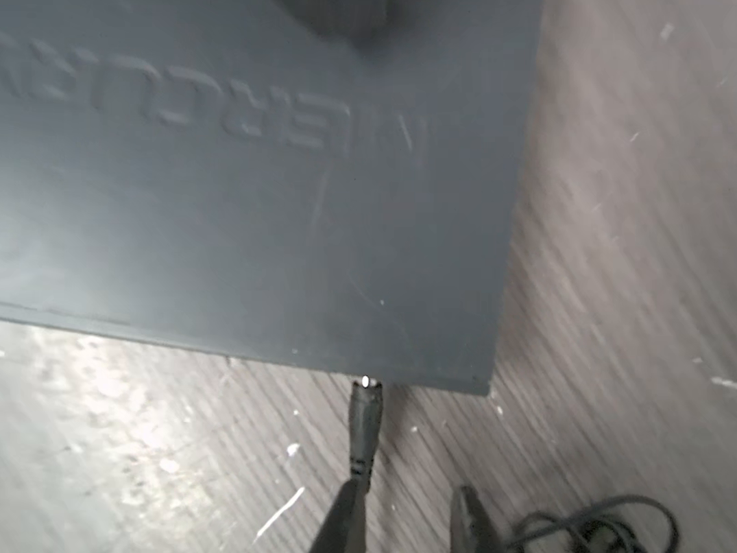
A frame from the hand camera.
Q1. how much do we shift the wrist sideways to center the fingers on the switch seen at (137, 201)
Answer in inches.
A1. Estimate: 2.5 in left.

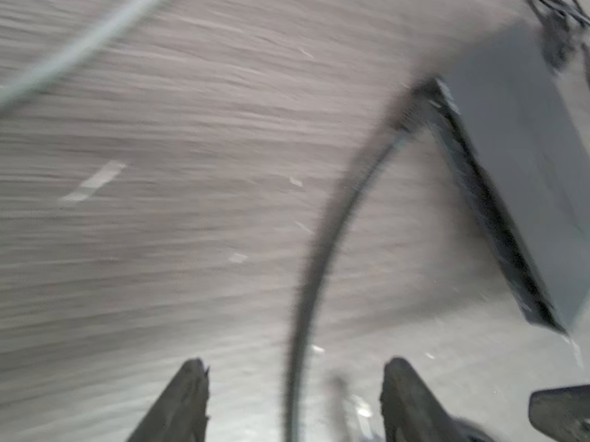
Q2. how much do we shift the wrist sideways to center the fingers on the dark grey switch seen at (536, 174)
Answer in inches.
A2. Estimate: 5.9 in right.

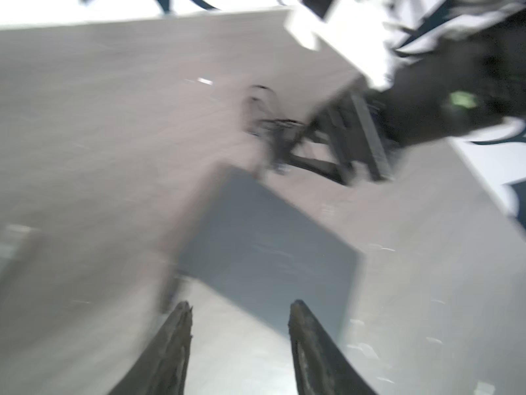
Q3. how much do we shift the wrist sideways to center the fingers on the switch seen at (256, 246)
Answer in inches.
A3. Estimate: 0.7 in right.

